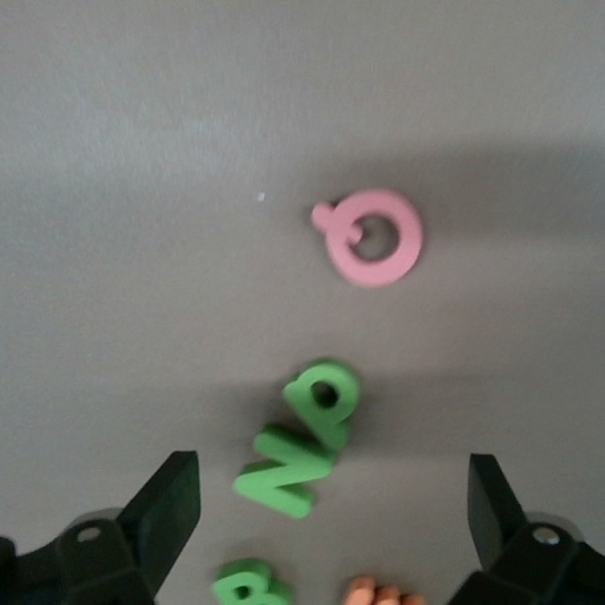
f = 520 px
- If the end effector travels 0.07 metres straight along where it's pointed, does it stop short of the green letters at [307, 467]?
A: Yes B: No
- B
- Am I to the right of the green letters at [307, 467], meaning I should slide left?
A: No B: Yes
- B
